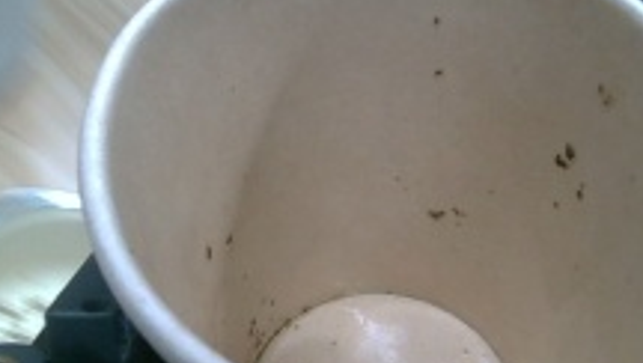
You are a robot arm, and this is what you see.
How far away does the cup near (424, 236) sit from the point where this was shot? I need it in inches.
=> 5 inches
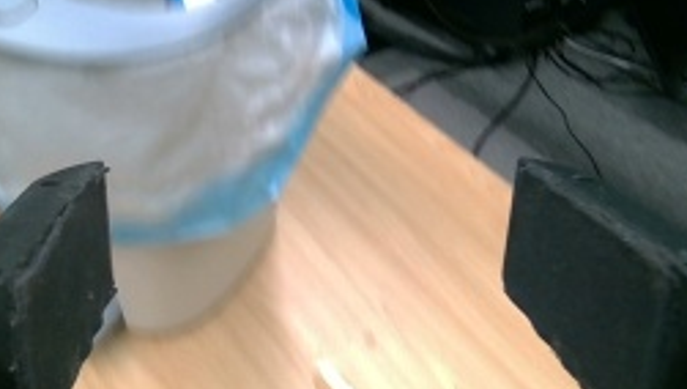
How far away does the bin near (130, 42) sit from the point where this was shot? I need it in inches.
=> 9 inches
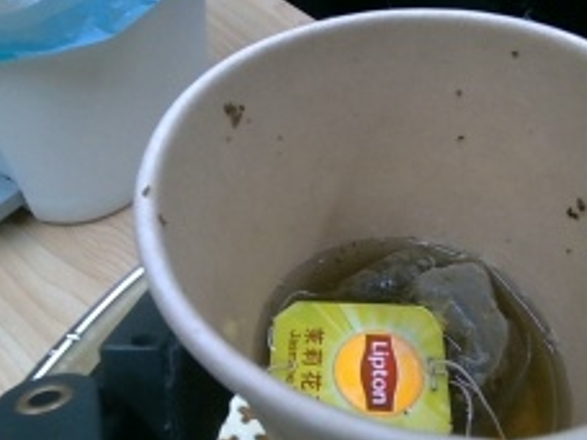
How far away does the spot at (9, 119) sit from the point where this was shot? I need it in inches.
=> 13 inches
